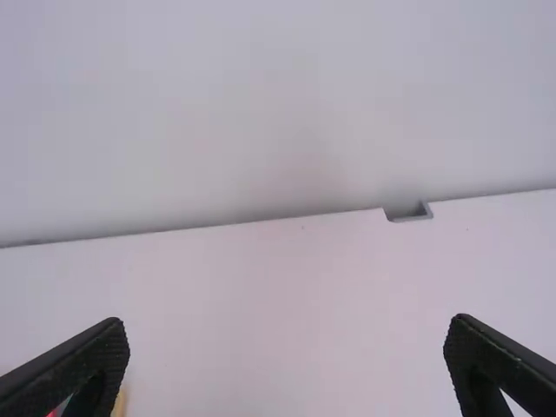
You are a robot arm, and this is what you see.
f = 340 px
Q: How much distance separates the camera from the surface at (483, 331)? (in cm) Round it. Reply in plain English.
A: Somewhere near 8 cm.
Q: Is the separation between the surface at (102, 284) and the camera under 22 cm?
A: No.
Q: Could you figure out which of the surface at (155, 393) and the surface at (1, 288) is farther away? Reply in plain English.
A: The surface at (1, 288) lies farther out.
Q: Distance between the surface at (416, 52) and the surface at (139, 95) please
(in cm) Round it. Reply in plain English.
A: I'd say 31 cm.
